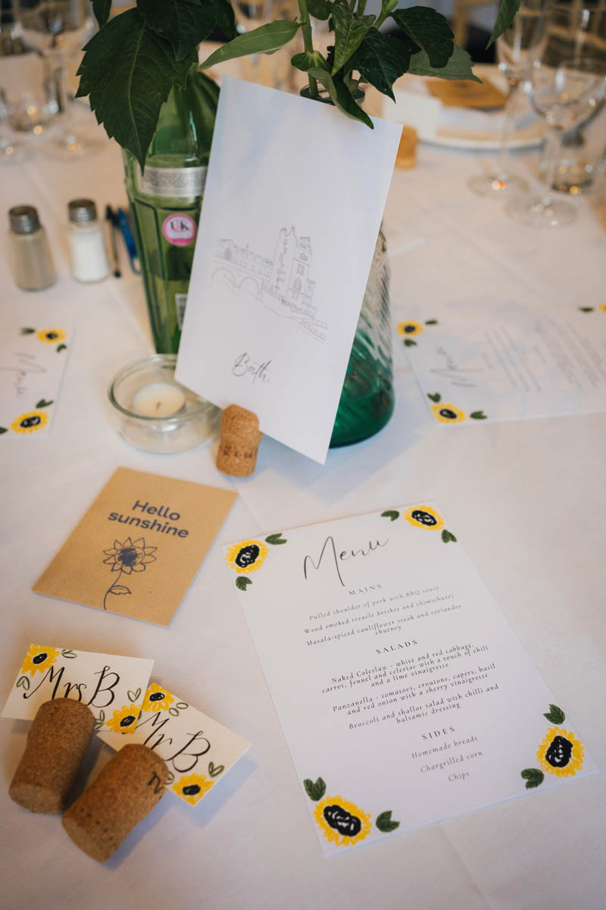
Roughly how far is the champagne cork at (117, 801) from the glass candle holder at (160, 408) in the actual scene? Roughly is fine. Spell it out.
Twenty-seven centimetres
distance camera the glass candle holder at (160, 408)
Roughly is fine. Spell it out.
Sixty-three centimetres
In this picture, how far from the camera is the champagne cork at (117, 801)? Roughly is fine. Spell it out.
Forty-four centimetres
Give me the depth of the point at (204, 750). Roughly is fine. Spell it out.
Forty-seven centimetres
